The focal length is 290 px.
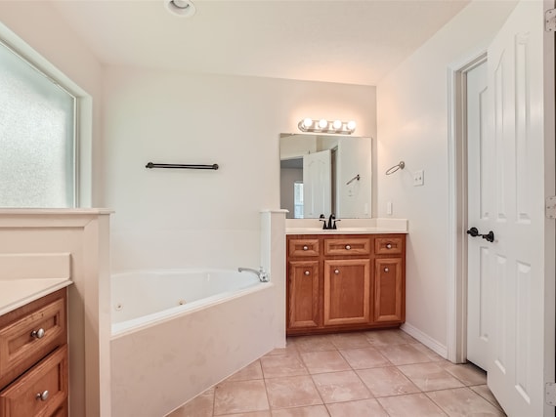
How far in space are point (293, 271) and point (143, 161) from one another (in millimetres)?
1671

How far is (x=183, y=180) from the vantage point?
2728mm

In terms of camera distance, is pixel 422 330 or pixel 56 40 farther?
pixel 422 330

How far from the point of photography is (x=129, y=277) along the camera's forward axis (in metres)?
2.44

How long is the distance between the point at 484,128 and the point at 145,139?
263 centimetres

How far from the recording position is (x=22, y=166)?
181 centimetres

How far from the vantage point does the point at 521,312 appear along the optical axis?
4.31 ft

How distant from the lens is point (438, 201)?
6.89 feet

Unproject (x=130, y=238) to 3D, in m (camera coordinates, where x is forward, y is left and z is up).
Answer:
(2.63, 1.32, -0.27)

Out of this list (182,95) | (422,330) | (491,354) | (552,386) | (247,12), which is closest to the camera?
(552,386)

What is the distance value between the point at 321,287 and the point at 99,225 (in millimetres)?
1748

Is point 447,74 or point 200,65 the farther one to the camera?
point 200,65

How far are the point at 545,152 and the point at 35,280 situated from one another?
1988 mm

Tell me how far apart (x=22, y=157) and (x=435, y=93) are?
2.79 metres

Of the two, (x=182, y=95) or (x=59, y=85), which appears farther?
(x=182, y=95)

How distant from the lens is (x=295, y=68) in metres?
2.65

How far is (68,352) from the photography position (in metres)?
1.12

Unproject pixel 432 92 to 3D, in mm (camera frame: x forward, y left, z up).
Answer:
(2172, -1152, 867)

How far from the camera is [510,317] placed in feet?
4.58

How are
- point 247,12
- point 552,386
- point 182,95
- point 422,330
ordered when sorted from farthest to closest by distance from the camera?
point 182,95, point 422,330, point 247,12, point 552,386

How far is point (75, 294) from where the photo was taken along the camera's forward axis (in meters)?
1.12

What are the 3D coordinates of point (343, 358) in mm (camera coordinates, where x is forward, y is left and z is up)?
(2059, -462, -1061)

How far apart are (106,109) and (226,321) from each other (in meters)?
2.14
